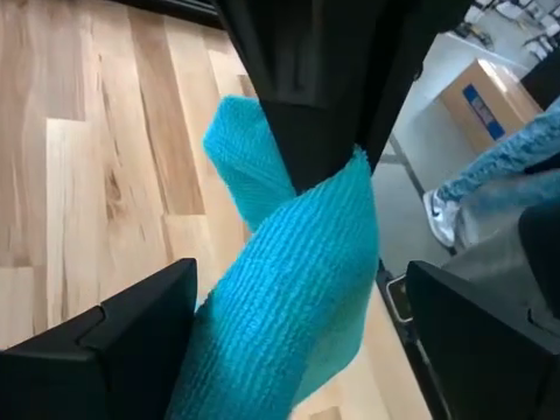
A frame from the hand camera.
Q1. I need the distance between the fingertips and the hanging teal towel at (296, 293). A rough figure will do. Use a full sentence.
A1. The separation between the fingertips and the hanging teal towel at (296, 293) measures 27 mm.

